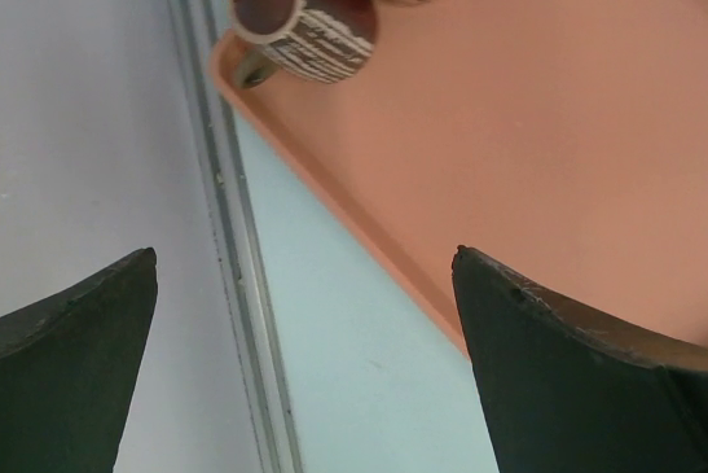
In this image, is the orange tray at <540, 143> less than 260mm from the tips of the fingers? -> Yes.
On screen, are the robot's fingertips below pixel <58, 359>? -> No.
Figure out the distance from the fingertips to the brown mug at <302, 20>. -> ~0.137m.
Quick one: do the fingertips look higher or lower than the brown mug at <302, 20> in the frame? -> Lower.
